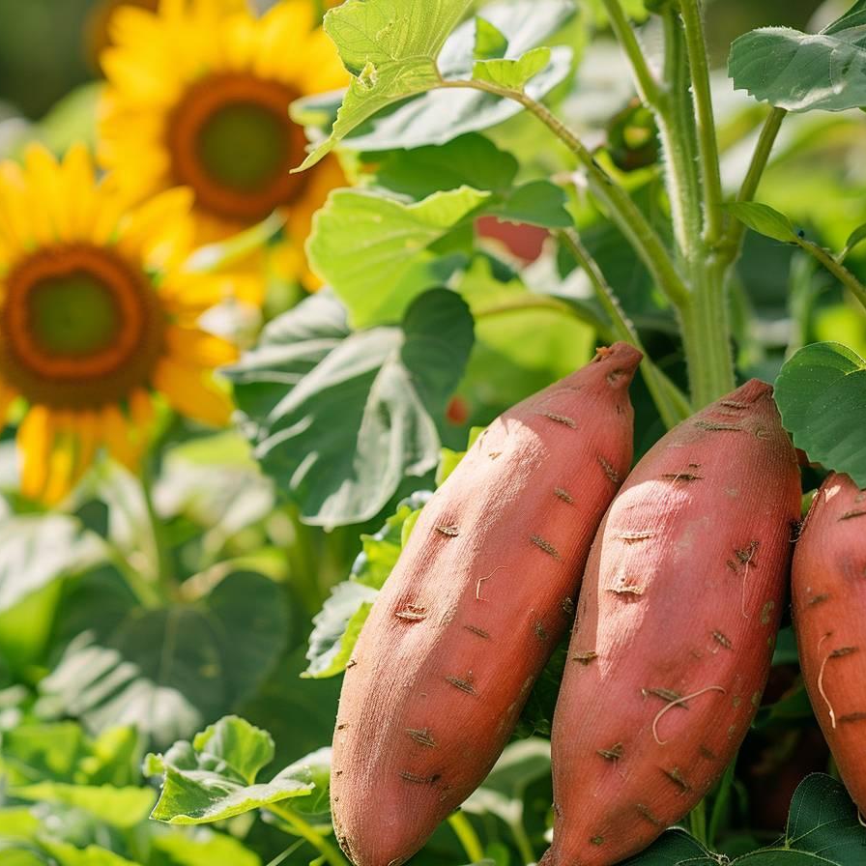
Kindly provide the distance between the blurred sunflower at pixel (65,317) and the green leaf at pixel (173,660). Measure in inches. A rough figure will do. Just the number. 7
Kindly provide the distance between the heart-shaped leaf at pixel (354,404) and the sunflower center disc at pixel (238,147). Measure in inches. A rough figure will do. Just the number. 11
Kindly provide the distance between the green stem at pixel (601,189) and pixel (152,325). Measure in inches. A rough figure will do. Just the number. 11
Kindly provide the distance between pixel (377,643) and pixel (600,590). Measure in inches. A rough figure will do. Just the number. 3
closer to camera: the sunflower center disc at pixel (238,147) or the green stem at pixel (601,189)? green stem
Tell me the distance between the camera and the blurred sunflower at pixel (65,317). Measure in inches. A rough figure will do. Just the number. 36
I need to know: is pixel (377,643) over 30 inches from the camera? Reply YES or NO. NO
